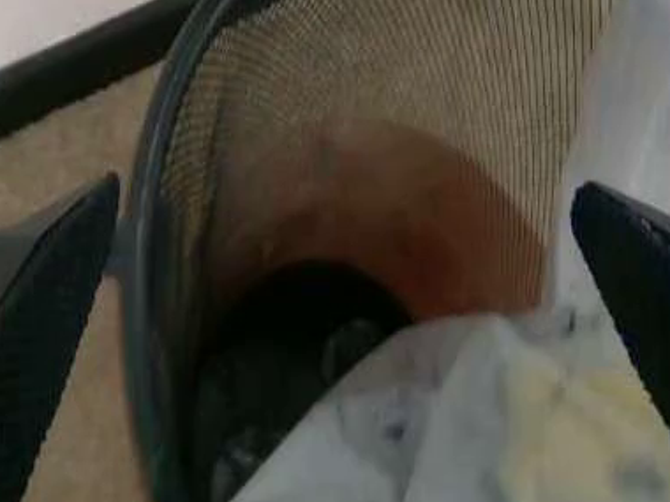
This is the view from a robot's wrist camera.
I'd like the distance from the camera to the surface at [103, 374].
~390 millimeters
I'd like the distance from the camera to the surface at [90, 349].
~393 millimeters
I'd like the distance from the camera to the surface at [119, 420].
~385 millimeters
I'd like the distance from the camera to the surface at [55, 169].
~414 millimeters
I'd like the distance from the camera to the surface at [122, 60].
~428 millimeters
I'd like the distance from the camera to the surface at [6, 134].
~407 millimeters
